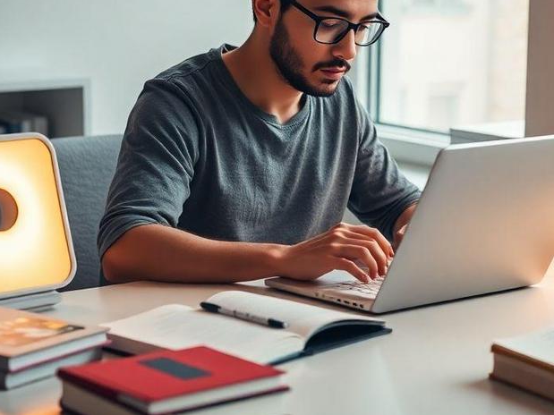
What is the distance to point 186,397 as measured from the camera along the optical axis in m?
1.17

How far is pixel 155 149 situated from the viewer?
6.70 feet

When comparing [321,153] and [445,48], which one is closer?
[321,153]

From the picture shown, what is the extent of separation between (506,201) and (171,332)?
1.77ft

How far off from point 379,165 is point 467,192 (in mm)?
797

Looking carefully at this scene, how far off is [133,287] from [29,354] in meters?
0.49

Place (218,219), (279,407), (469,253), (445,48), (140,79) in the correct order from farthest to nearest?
(445,48) > (140,79) > (218,219) > (469,253) > (279,407)

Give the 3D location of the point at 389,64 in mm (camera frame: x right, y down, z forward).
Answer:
(401, -507, 4053)

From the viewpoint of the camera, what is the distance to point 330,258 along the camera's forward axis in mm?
1765

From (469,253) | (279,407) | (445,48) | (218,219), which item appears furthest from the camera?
(445,48)

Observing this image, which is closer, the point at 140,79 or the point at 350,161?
the point at 350,161

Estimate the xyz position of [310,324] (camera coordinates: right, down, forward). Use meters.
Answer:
(0.04, 0.15, 1.50)

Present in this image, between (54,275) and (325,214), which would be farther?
(325,214)

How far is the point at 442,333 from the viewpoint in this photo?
159 centimetres

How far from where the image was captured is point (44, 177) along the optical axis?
5.91 feet

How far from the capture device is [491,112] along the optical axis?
22.5 ft

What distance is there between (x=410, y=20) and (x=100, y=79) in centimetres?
246

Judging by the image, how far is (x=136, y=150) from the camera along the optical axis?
204 cm

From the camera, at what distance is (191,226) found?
2216mm

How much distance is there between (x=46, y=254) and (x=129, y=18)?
6.24 feet

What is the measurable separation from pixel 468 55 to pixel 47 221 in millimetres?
4697

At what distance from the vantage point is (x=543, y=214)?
177 cm

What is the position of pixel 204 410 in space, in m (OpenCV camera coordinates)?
(-0.07, 0.21, 1.18)
